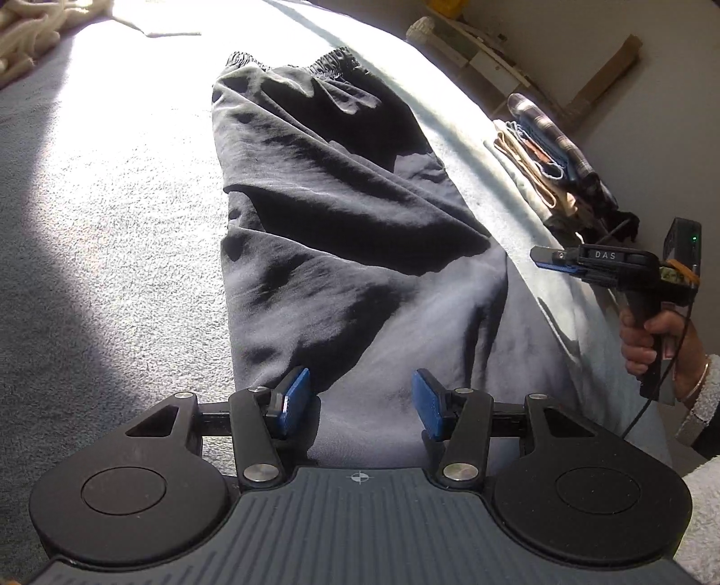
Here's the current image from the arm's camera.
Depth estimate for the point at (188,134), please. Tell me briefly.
Somewhere near 211 millimeters.
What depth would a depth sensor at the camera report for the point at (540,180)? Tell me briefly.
Roughly 525 millimeters.
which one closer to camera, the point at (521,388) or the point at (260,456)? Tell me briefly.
Should be the point at (260,456).
